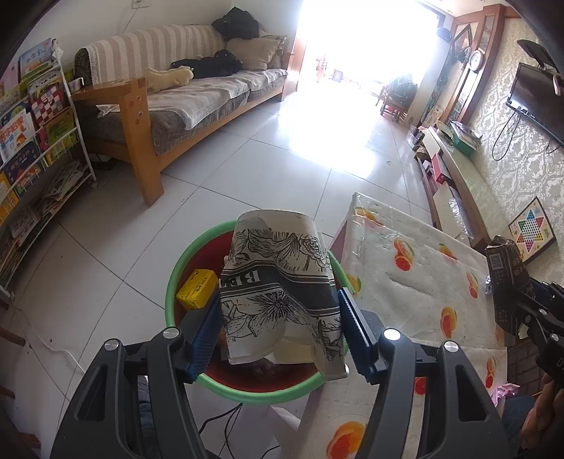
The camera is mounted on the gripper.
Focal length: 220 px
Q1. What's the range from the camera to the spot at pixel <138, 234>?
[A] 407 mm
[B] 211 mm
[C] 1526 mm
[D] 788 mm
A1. D

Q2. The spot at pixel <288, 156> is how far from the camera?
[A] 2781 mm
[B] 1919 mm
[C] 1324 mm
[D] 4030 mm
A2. C

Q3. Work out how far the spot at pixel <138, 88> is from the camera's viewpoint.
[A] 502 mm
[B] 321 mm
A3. A

